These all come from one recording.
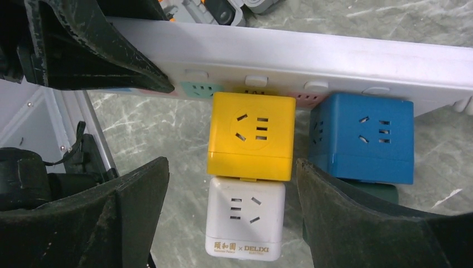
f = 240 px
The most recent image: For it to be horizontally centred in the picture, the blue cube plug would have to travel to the left.
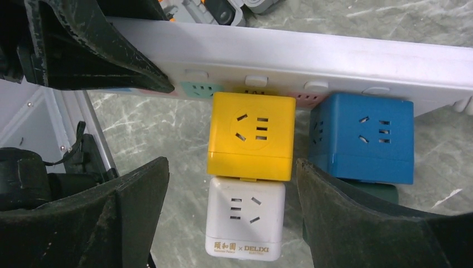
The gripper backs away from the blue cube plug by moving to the left.
